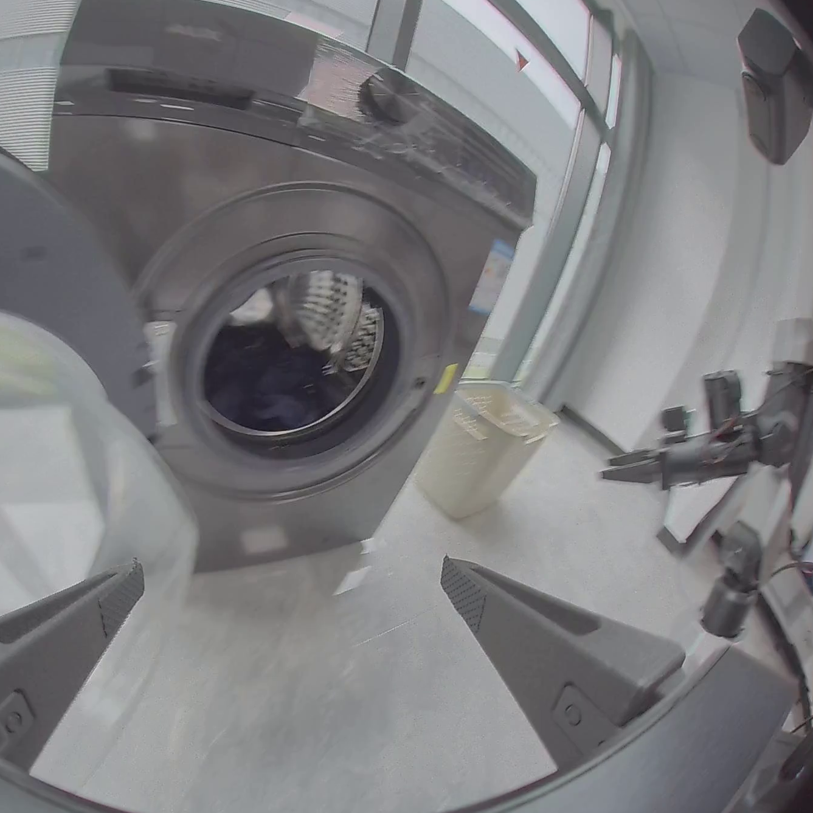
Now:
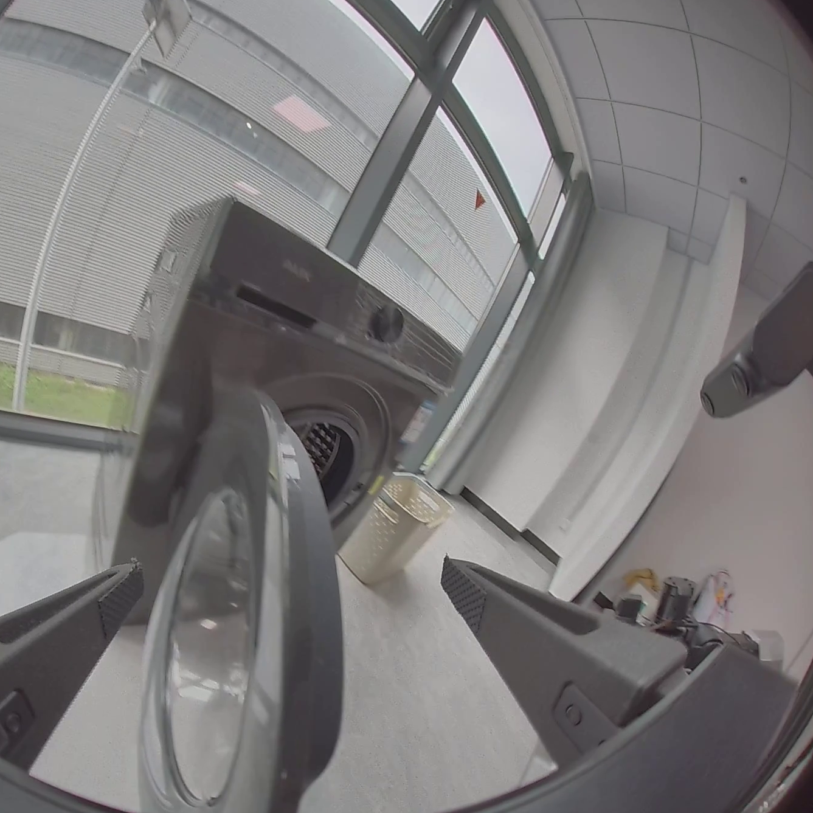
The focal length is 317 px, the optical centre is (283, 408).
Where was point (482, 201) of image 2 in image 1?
[525, 62]
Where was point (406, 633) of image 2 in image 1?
hidden
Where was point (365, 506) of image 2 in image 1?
[434, 413]
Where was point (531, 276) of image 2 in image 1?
[605, 147]
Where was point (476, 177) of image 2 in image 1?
[508, 40]
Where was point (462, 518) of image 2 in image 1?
[564, 438]
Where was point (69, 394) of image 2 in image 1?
hidden
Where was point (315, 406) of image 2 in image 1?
[303, 245]
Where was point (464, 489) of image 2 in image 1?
[564, 406]
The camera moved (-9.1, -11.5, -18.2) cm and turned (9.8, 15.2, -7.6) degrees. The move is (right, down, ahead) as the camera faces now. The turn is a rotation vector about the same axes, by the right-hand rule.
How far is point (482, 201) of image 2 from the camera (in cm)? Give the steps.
In image 1: (525, 62)
Lens distortion: too large to triangulate
Depth by eye ≈ 142.5 cm
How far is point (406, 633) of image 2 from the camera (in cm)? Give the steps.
In image 1: hidden, so can't triangulate
Depth by eye ≈ 91.2 cm
